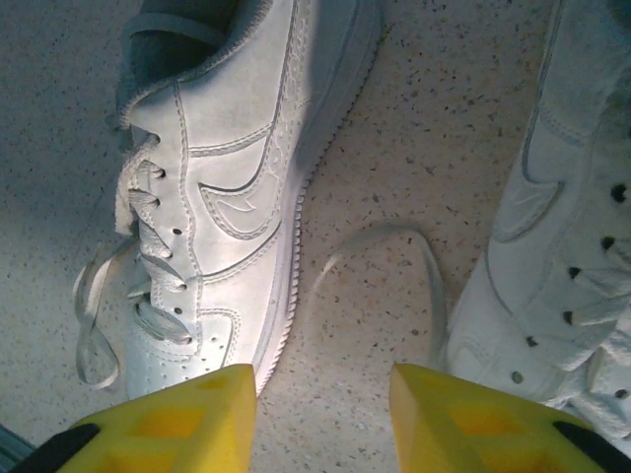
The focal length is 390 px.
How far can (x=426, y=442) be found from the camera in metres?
0.07

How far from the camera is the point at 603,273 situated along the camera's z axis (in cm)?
9.8

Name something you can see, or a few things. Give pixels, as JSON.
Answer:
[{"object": "loose white lace", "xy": [386, 235]}]

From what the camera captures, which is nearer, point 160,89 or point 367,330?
point 160,89

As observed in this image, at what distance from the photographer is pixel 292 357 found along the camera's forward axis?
232 millimetres

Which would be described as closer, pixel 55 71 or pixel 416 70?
pixel 416 70

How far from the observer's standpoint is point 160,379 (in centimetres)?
19.3

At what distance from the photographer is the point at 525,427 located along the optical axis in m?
0.06

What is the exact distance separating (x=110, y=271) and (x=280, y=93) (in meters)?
0.22

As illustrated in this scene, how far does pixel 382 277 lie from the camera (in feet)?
0.69

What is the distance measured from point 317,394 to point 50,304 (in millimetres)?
246

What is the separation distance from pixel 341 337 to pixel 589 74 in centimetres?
16.6

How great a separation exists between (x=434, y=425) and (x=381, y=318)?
0.15 meters

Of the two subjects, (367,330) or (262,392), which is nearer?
(367,330)

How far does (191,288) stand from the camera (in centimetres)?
16.8

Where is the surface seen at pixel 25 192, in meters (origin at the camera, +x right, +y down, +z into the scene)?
(-0.255, -0.042, 0.334)

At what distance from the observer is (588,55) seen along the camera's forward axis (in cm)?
9.8

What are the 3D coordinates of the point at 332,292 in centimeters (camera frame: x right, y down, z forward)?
(0.9, 3.0, 22.2)
